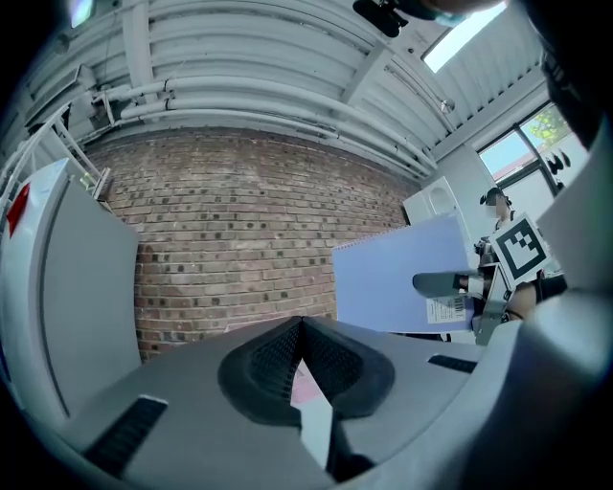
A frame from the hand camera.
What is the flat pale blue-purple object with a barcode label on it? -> A spiral-bound notebook or pad
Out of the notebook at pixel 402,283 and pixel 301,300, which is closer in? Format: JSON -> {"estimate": "notebook at pixel 402,283"}
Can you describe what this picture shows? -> A wide-angle view past a gripper shows a room with a brick wall, a white ceiling with pipes, a flat bluish pad with a barcode label, and a person near a window on the right.
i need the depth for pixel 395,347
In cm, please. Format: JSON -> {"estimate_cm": 6}
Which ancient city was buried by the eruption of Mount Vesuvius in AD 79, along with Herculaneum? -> The Roman city of Pompeii was buried by that eruption.
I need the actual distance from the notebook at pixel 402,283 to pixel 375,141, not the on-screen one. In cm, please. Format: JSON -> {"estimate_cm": 172}
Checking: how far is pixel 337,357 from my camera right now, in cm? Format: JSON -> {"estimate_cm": 7}
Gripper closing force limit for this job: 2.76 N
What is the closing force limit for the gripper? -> 2.76 N
